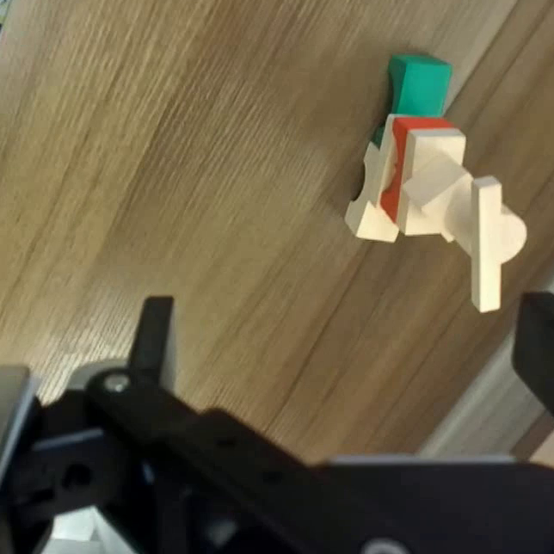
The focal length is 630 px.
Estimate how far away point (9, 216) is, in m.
0.421
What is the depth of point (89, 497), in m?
0.110
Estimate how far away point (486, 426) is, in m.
0.588
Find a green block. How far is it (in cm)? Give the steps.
Location: (420, 85)
Opposite edges: (389, 84), (448, 87)
Size in pixels = √((448 − 389)² + (87 − 84)²) = 59 px
True size ≈ 3.6 cm
Depth = focal length × true size / size in pixels = 630 × 3.6 / 59 = 38.4 cm
